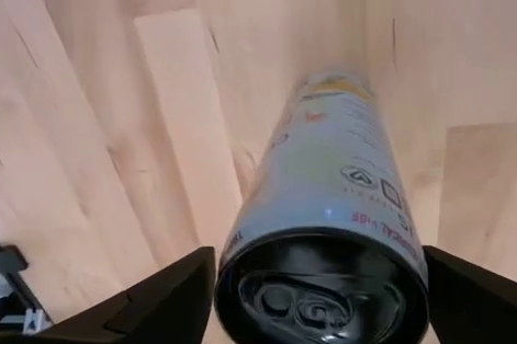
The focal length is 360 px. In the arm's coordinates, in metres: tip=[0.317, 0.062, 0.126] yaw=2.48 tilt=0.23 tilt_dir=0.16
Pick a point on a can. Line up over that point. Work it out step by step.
Can: at (321, 285)
Where the gripper would land: (319, 258)
Offset right in the image ~ 0.001 m
Offset up in the image ~ 0.006 m (measured parallel to the ground, though from here the point appears below the landing spot)
Image right, in the arm's axes = (cos(yaw), sin(yaw)) = (cos(2.48), sin(2.48)) = (-0.789, 0.614)
Image up, in the arm's axes = (-sin(yaw), cos(yaw)) = (-0.614, -0.789)
Move = offset right * image right + offset up * image up = 0.001 * (-0.789, 0.614) + 0.006 * (-0.614, -0.789) = (-0.004, -0.004) m
New position = tip + move = (0.317, 0.062) + (-0.004, -0.004) = (0.313, 0.058) m
Length of the move = sqrt((-0.004)**2 + (-0.004)**2) = 0.006 m
Already lined up (within 0.02 m)? 0.006 < 0.02, so yes
